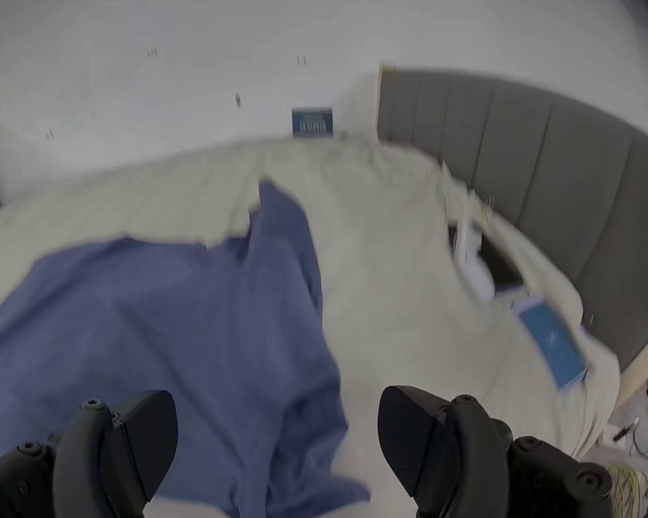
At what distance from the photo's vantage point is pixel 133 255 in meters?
0.347

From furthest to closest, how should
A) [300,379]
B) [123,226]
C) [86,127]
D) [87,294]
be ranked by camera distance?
1. [86,127]
2. [123,226]
3. [87,294]
4. [300,379]

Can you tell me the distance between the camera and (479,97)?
0.455 metres

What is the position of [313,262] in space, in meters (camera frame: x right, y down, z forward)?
(-0.014, 0.005, 0.353)

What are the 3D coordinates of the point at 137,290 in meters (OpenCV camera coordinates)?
(-0.239, 0.040, 0.278)

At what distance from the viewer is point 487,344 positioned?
275mm

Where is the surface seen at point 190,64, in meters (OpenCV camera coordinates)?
(-0.500, -0.811, 0.778)

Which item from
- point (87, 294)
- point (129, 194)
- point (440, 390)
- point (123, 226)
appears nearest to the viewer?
point (440, 390)

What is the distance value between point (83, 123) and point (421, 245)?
1.415m

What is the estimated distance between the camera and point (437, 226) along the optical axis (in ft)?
1.457

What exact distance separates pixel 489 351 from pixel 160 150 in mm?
1293

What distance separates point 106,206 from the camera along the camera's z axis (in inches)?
20.03

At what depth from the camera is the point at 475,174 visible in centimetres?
52.2

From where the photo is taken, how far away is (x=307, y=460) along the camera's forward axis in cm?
15.8

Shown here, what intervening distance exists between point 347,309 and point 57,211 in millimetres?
888

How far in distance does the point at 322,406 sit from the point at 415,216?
37.6 cm

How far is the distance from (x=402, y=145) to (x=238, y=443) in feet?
2.944

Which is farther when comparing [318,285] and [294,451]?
[318,285]

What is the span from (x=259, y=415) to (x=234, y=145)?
970mm

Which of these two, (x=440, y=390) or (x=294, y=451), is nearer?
(x=294, y=451)

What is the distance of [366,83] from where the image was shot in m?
0.999

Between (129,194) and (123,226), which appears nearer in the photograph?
(123,226)

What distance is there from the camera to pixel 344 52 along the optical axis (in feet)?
2.944
